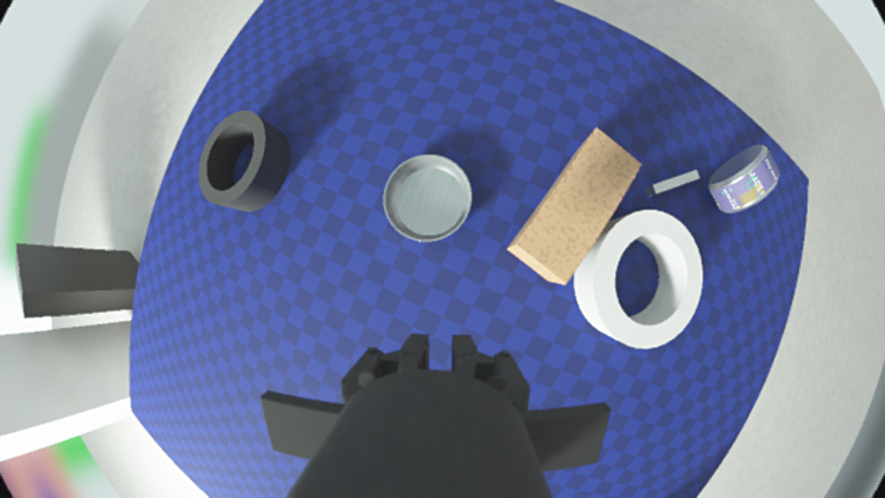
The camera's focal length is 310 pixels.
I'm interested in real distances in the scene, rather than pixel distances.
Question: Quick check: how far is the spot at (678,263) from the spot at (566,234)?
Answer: 12 centimetres

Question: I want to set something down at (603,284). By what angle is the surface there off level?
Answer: 0 deg

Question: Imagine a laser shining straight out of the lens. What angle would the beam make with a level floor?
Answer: 83 deg

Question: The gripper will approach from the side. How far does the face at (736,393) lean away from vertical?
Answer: 90 deg

